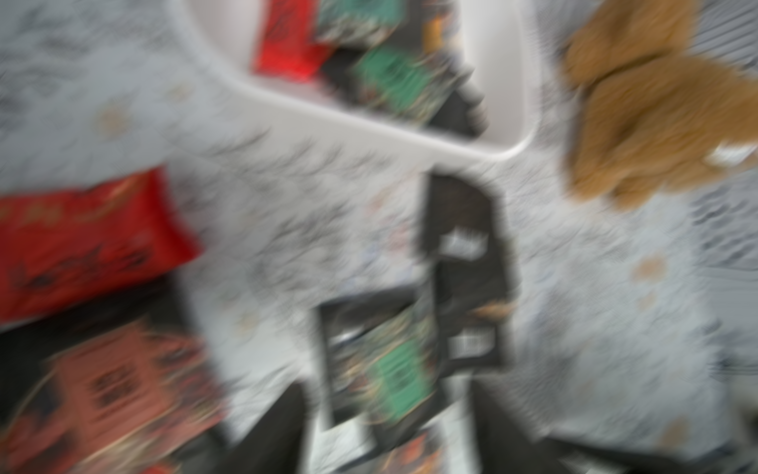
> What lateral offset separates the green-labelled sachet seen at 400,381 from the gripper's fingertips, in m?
For the green-labelled sachet seen at 400,381: 0.014 m right.
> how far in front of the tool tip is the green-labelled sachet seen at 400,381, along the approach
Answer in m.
Roughly 0.076 m.
